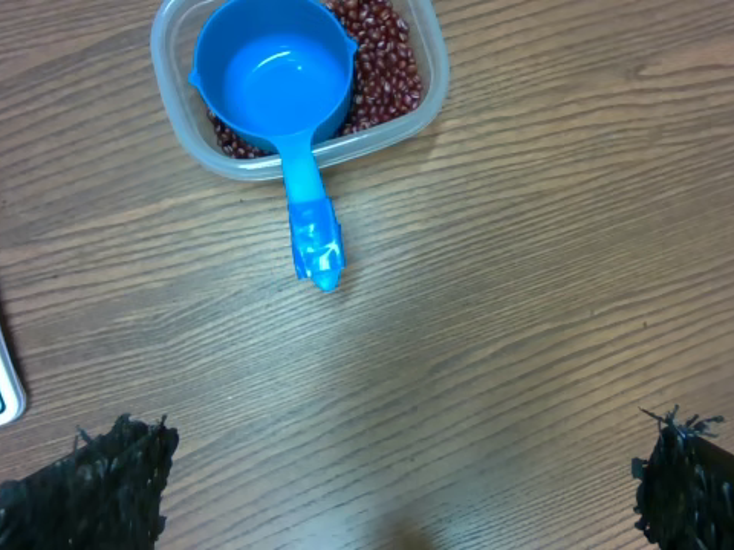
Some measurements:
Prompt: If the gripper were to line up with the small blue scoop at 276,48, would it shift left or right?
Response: left

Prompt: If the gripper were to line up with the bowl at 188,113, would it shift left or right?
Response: left

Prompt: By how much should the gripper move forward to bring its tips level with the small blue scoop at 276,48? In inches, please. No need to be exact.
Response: 11 inches

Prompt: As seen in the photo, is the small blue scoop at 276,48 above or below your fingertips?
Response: above

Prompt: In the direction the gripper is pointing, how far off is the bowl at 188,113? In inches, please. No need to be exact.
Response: 8 inches

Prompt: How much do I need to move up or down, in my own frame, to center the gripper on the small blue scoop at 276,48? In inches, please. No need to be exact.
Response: up by 3 inches

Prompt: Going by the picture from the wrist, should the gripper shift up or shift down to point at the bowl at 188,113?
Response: up

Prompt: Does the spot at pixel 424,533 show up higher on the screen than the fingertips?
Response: no

